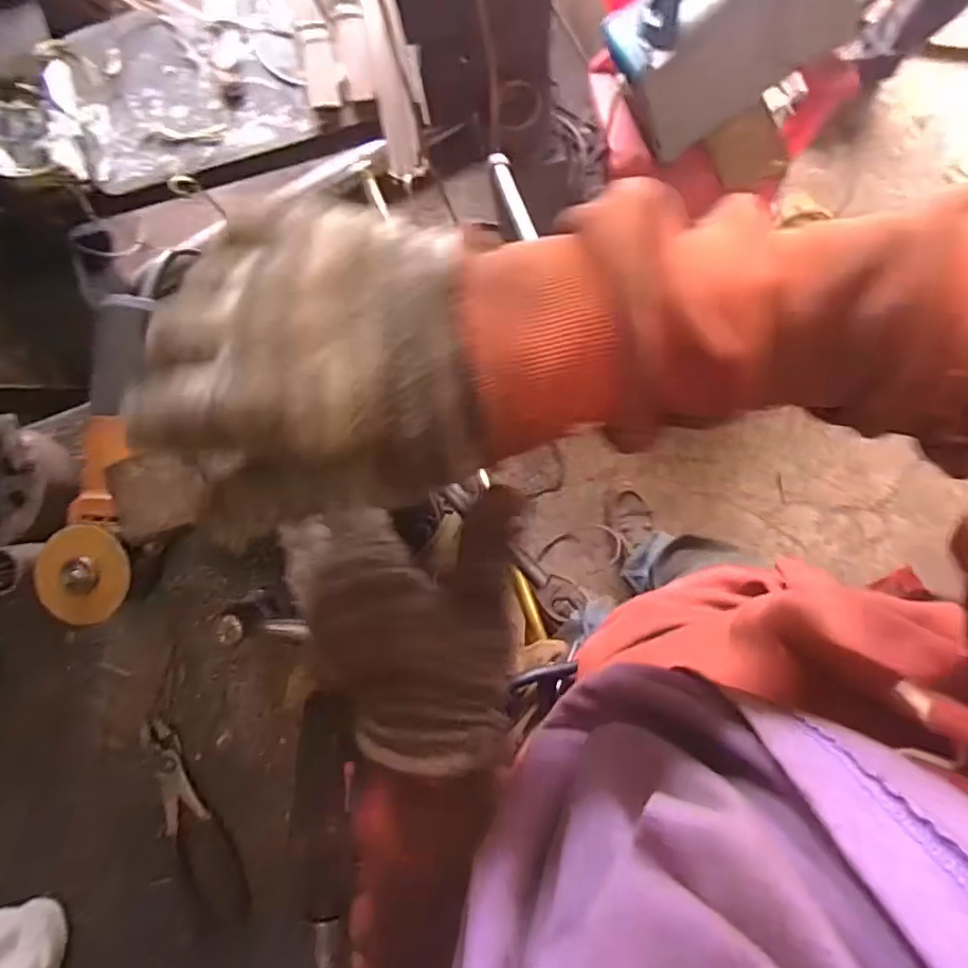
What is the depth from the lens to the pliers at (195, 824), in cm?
56.4
